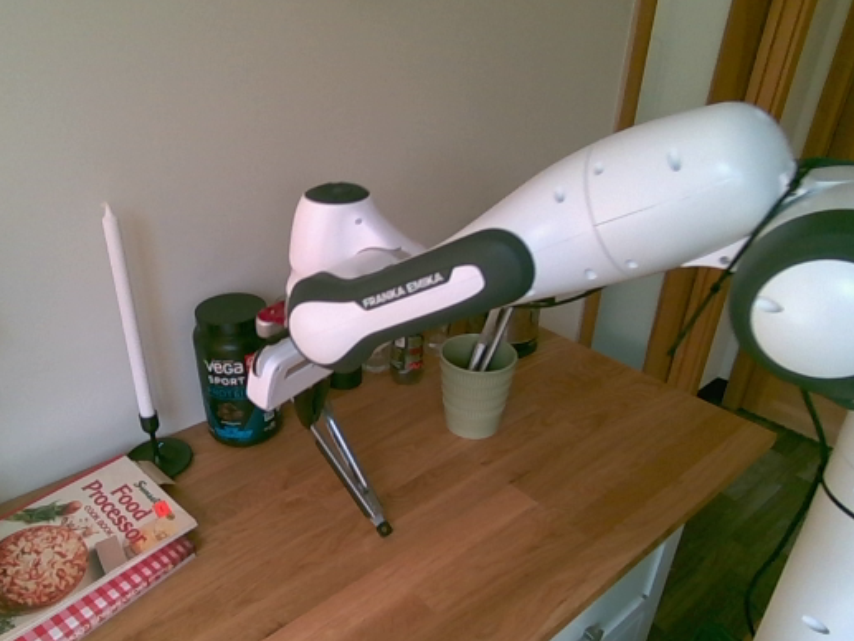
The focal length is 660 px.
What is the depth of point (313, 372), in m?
0.812
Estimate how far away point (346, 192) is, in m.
0.686
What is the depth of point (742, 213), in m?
0.425
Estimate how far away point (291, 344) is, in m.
0.767
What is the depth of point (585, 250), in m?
0.487
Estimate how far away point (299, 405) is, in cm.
88.0
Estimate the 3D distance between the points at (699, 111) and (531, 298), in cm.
16.9
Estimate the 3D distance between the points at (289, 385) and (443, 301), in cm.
30.1
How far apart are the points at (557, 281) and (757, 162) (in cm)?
15.0
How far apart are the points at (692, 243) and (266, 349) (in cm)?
44.4
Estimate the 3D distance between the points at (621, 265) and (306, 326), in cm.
27.5
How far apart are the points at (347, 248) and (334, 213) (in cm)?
4.0
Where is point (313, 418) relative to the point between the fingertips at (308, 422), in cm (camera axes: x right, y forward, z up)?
0.8, -2.0, 0.6
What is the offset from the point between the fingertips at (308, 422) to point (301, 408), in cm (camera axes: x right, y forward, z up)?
-0.7, -2.6, 2.0
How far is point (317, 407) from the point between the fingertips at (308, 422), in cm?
3.7
